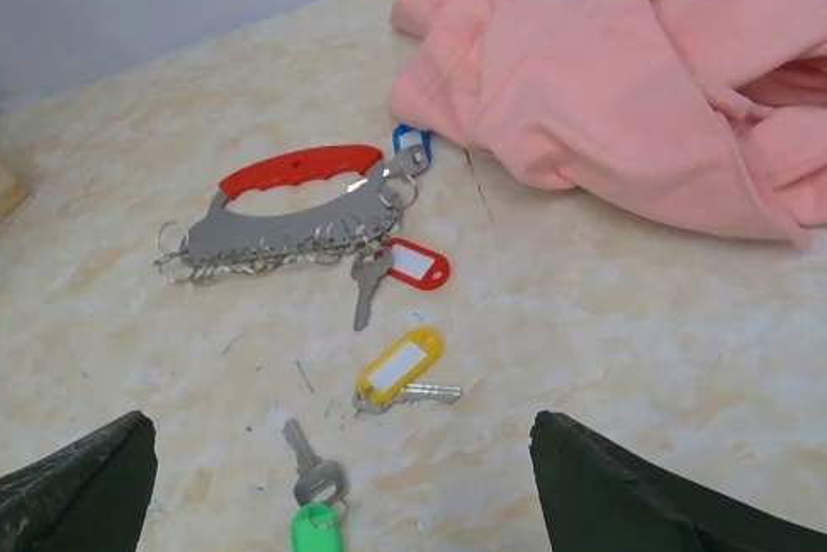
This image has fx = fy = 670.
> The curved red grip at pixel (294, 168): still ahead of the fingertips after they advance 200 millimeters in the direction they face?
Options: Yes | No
Yes
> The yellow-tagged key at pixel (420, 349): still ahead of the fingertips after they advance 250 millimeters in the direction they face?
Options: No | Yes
No
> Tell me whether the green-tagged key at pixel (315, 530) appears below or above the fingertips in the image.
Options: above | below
below
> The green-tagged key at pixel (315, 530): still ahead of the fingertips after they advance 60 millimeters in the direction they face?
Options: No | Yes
No
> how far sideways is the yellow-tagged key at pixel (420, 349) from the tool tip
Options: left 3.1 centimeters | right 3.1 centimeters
right 3.1 centimeters
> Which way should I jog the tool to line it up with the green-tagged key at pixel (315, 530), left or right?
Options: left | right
left
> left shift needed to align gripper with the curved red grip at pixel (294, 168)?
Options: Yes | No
Yes
